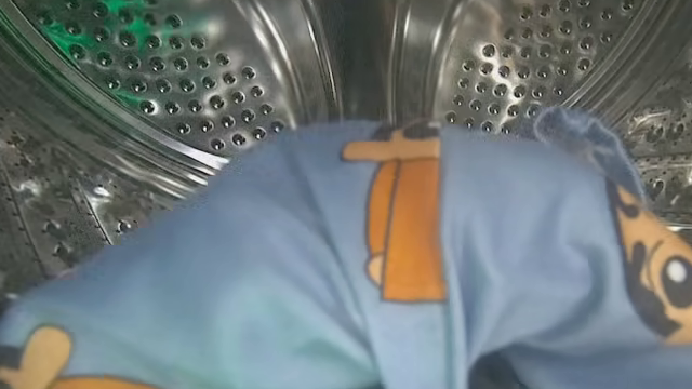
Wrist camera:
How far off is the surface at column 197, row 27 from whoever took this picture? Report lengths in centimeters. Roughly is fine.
39 cm
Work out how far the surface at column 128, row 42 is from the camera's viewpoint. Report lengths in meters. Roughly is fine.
0.40 m
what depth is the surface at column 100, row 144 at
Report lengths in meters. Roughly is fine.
0.42 m
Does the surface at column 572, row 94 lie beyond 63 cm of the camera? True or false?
false
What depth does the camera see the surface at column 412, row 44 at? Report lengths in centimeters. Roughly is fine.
38 cm
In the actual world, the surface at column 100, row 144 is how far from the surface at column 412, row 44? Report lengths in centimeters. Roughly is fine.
23 cm
